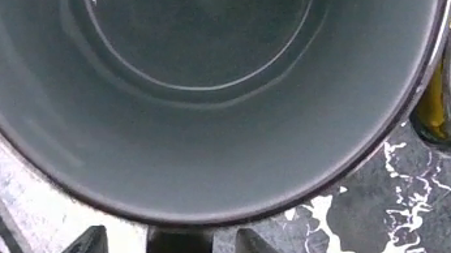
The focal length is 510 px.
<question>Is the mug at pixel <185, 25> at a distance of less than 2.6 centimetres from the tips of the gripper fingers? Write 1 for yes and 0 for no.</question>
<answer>0</answer>
